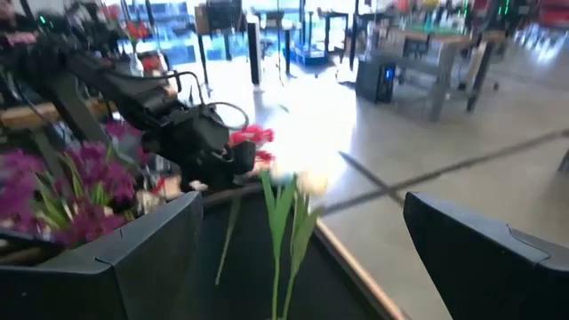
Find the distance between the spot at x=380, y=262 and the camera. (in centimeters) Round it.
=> about 152 centimeters
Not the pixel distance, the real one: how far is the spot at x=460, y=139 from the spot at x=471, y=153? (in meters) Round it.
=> about 0.25 meters
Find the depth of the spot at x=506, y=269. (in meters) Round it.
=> about 0.07 meters
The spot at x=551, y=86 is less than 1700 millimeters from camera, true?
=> no
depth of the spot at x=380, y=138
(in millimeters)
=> about 2707 millimeters
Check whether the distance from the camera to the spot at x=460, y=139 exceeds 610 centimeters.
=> no
